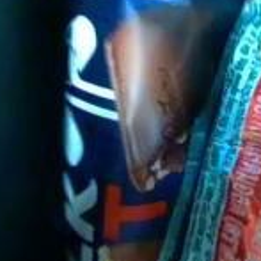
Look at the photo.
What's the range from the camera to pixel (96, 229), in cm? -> 8.0 centimetres
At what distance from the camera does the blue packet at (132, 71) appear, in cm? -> 7.7 centimetres
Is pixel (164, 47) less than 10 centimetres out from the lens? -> yes
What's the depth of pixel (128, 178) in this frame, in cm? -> 7.8 centimetres
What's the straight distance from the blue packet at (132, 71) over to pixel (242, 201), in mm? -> 23 millimetres
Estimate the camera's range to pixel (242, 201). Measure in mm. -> 68 millimetres
